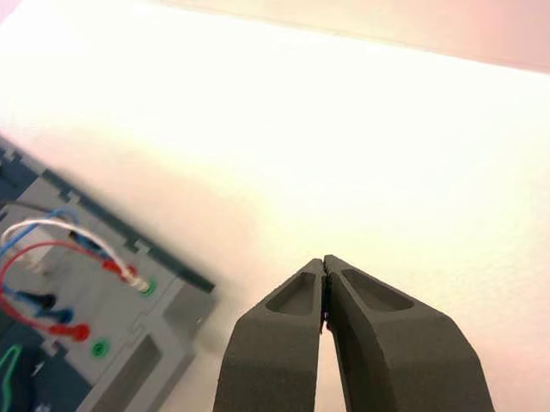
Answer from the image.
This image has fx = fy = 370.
1. Give me the depth of the spot at pixel <422, 321>. Report lengths in inches. Round it.
around 3 inches
2. How do the spot at pixel <155, 134> and the spot at pixel <470, 271> compare, which is closer to the camera?
the spot at pixel <470, 271>
3. Checking: how far is the spot at pixel <207, 229> from my camera right now? Report lengths in inches. Round it.
around 17 inches
4. Say which is nearer to the lens: the spot at pixel <283, 358> or the spot at pixel <414, 81>.
the spot at pixel <283, 358>
5. How far is the spot at pixel <422, 321> away from the spot at pixel <470, 271>? Report lengths in inches. Round it.
around 12 inches
